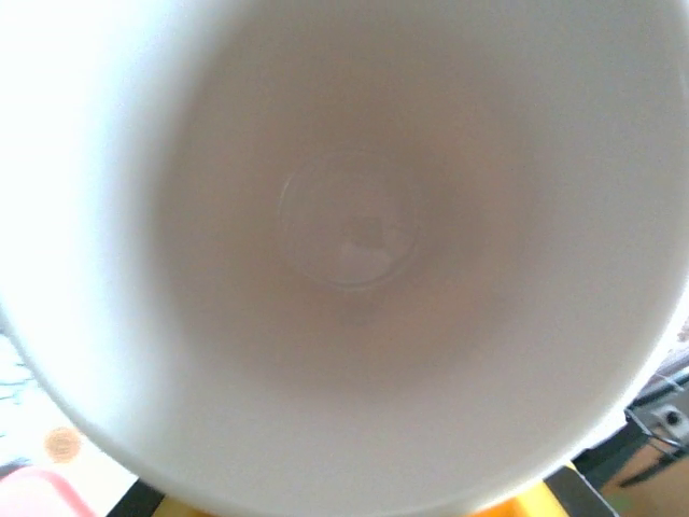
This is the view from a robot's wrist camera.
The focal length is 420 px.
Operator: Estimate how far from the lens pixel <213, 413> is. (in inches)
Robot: Somewhere near 2.2 in.
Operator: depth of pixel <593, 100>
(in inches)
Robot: It's roughly 2.4 in from the lens.
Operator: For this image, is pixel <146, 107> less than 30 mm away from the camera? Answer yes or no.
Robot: No.
